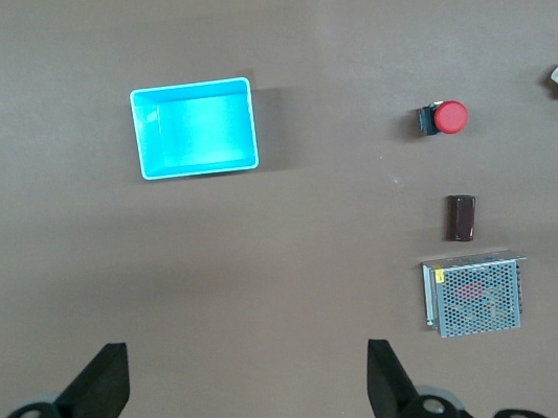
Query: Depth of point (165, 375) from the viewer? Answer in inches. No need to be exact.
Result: approximately 24 in
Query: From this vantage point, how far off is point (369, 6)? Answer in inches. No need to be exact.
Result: approximately 21 in
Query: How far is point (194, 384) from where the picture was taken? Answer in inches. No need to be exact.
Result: approximately 24 in
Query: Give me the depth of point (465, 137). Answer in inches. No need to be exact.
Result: approximately 22 in
